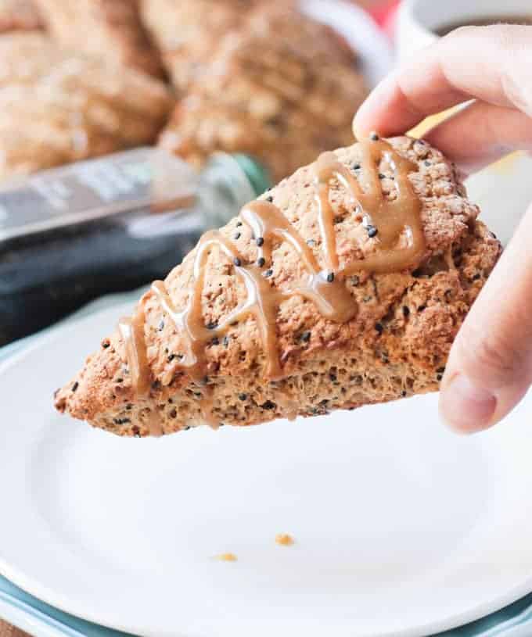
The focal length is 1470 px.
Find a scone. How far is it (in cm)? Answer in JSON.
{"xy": [302, 302], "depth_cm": 33.8}
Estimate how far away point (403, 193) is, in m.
0.346
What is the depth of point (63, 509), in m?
0.376
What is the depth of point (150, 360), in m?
0.346
